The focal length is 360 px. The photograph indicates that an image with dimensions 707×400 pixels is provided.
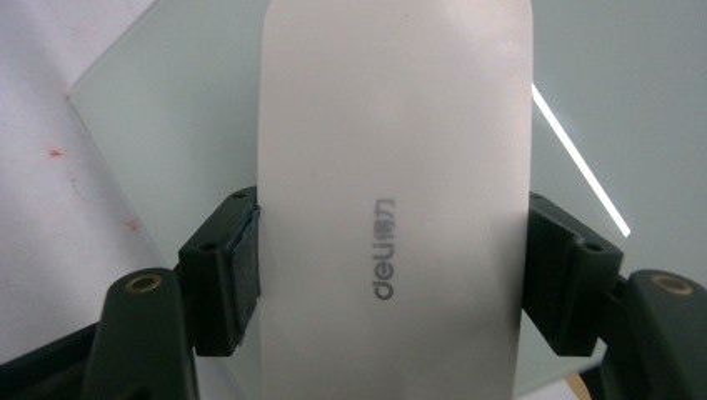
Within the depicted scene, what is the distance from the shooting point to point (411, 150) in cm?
8.3

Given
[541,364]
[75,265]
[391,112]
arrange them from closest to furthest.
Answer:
1. [391,112]
2. [541,364]
3. [75,265]

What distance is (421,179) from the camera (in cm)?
8.3

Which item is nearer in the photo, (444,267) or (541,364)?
(444,267)

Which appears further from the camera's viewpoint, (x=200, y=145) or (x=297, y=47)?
(x=200, y=145)

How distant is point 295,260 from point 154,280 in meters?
0.031

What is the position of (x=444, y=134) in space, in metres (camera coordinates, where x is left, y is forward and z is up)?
(-0.021, 0.082, 0.015)

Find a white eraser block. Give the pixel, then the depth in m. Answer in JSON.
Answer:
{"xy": [392, 192], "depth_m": 0.084}

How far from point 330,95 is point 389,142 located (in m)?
0.017

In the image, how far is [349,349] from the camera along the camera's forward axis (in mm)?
88

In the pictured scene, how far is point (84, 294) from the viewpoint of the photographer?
0.138 meters

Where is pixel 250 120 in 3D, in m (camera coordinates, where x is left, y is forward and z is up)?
(0.041, 0.146, 0.032)

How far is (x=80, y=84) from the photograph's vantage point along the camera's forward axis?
0.167m

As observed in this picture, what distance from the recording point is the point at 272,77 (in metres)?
0.086

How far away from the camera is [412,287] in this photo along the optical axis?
0.277ft

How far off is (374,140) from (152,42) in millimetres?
127

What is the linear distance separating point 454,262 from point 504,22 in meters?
0.056

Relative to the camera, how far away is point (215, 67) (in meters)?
0.148
